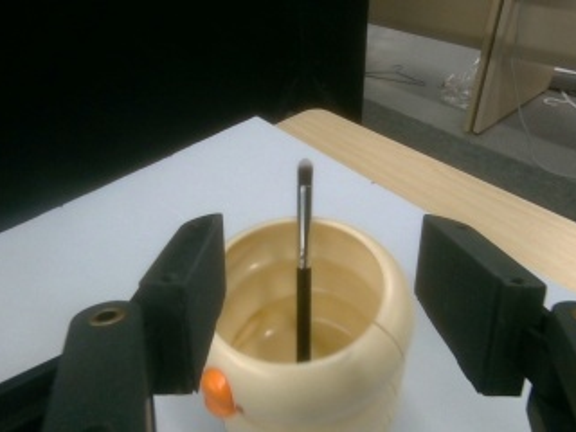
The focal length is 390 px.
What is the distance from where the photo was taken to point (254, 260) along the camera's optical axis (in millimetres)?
206

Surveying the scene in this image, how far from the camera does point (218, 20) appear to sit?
831 millimetres

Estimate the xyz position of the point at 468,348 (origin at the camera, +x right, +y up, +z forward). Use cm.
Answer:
(3.7, -2.7, 7.9)

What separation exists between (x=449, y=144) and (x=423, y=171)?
136.1 cm

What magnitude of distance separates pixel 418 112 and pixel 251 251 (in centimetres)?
185.3

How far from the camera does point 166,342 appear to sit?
7.2 centimetres

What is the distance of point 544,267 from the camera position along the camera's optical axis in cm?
31.5

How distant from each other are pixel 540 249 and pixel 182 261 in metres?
0.345

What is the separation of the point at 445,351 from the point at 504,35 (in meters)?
1.516

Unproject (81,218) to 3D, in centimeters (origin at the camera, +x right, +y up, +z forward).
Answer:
(-20.3, -0.3, 38.3)

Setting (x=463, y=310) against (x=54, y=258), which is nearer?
(x=463, y=310)

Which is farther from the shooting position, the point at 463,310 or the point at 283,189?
the point at 283,189

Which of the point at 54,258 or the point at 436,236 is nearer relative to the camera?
the point at 436,236

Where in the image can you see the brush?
(305, 270)

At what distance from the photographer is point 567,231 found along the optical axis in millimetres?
342

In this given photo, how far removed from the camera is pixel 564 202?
4.431 feet

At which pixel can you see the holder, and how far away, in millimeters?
(355, 378), 146 millimeters

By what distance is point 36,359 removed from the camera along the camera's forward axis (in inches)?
10.63

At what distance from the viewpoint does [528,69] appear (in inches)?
64.64
